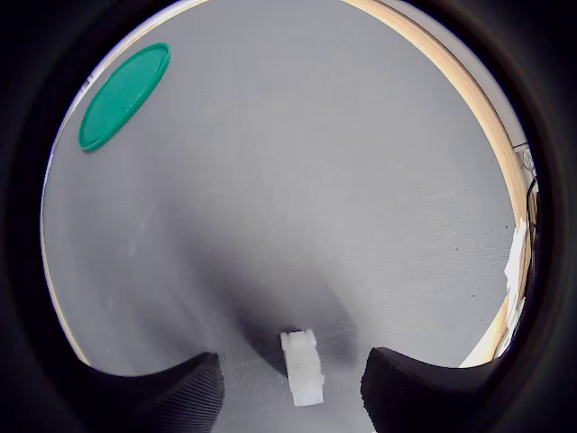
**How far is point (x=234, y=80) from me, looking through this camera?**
0.091 m

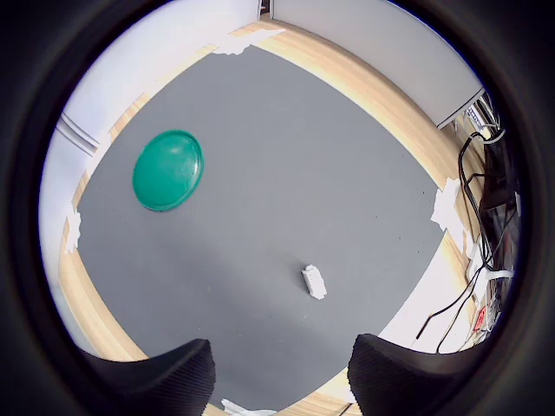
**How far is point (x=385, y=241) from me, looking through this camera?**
0.217 m

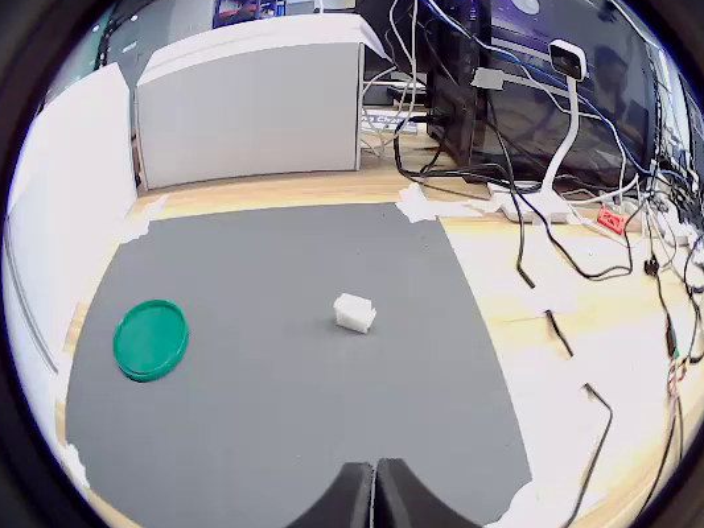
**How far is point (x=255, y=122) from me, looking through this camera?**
0.437 m

